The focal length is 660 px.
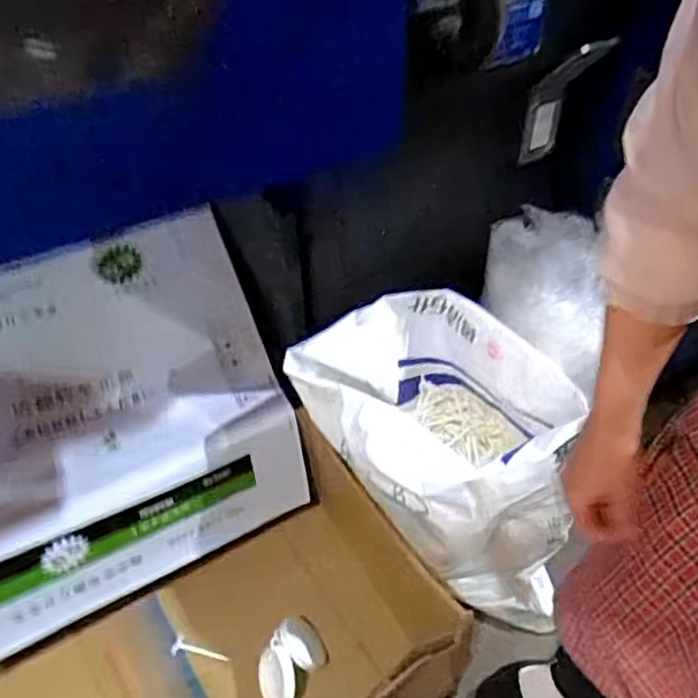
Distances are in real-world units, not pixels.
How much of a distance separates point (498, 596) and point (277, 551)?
40.0 centimetres

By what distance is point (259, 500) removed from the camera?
1158 mm

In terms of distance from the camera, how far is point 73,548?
0.995 meters

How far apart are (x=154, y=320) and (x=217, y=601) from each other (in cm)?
48.6

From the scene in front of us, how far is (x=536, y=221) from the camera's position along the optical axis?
1132mm

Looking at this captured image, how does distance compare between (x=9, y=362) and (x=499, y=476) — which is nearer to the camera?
(x=499, y=476)

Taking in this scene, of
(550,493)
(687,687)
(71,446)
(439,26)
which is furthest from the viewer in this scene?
(71,446)

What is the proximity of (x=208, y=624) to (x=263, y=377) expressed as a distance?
418 mm

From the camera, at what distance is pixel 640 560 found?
0.626 metres

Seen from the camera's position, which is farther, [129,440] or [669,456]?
[129,440]

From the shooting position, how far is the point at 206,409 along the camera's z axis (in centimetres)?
109.7

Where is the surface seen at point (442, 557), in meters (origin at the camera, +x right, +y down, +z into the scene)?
(0.152, 0.335, 1.055)

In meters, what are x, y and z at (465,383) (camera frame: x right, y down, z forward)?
(0.203, 0.060, 1.130)

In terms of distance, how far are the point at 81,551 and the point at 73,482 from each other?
0.102 metres

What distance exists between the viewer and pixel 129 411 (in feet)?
3.513

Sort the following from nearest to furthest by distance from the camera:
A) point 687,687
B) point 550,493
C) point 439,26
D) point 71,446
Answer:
1. point 687,687
2. point 439,26
3. point 550,493
4. point 71,446

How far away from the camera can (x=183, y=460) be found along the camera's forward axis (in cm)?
106.5

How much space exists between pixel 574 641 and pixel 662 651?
5.71 inches

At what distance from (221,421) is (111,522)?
21.6cm

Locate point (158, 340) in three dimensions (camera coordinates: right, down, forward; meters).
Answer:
(-0.306, -0.013, 1.107)

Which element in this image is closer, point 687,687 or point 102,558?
point 687,687

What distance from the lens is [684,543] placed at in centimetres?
58.6

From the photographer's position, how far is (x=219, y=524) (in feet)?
3.724
